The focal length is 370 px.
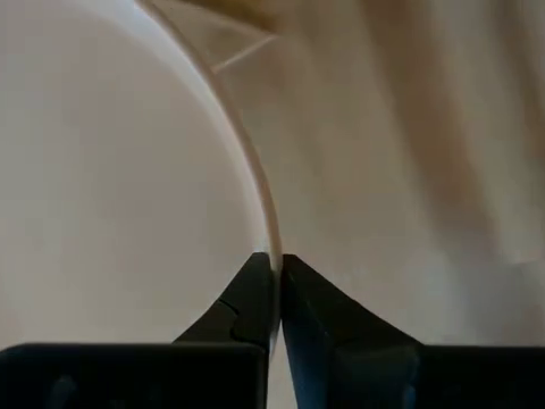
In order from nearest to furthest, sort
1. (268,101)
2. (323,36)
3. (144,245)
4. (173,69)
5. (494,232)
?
(173,69)
(144,245)
(494,232)
(323,36)
(268,101)

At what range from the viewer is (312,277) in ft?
0.291

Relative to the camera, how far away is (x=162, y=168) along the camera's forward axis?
0.368 feet

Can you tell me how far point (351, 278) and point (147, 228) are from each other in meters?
0.229

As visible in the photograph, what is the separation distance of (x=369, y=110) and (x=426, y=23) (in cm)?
6.6

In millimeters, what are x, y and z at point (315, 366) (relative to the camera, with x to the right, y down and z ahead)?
(8, 31, 70)

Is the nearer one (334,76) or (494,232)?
(494,232)

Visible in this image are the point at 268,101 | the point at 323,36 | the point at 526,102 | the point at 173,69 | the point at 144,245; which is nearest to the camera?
the point at 173,69

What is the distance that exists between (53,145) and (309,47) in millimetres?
228

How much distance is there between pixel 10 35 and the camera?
4.18 inches

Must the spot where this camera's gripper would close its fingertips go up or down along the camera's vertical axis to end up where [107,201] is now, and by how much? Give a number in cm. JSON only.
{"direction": "up", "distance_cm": 2.1}

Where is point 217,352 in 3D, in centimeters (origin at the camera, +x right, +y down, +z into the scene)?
(-0.5, 1.4, 3.5)

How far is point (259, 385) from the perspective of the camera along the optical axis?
37 millimetres

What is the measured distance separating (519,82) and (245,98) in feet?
0.655

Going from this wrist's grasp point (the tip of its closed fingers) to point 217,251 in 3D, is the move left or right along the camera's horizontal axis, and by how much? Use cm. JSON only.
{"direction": "left", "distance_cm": 1.9}

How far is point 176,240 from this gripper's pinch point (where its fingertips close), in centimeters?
3.6

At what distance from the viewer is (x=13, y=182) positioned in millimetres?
129

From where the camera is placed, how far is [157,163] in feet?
0.367

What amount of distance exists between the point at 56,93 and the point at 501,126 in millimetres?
254

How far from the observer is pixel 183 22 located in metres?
0.345

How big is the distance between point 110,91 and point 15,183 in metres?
0.058

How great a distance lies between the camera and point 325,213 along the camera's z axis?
31.5 cm

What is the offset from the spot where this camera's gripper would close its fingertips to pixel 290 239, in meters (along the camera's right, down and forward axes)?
(0.013, 0.011, 0.226)

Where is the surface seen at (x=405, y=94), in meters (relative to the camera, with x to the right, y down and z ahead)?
(0.094, -0.078, 0.269)

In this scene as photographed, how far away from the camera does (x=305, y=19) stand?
0.291m

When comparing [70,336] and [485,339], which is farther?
[485,339]
